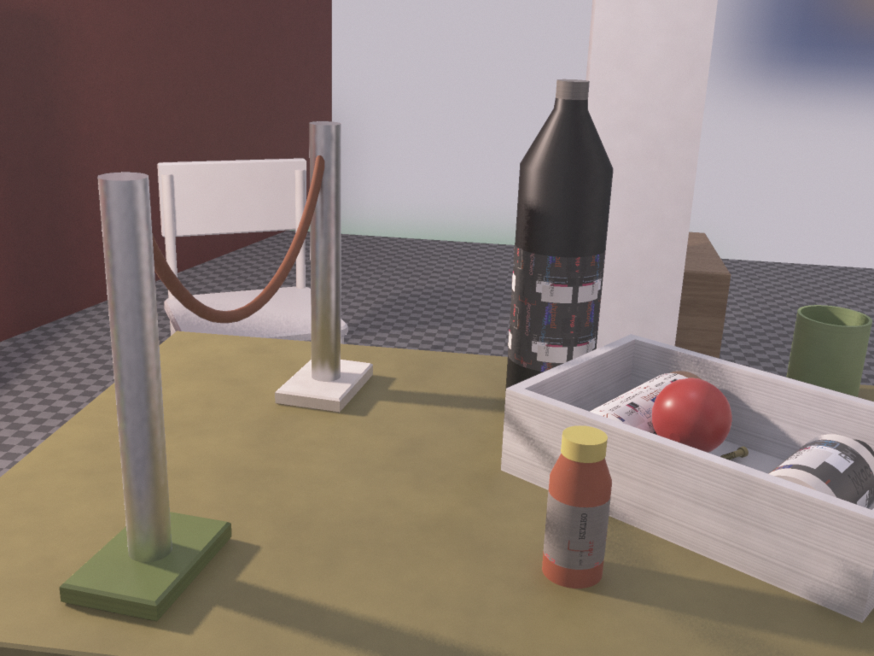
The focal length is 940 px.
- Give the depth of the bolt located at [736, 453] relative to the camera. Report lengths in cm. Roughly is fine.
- 83 centimeters
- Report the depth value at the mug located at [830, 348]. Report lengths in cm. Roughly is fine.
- 93 centimeters
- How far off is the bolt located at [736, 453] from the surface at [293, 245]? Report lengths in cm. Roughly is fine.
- 43 centimeters
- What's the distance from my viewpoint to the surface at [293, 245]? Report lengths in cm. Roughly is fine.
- 83 centimeters
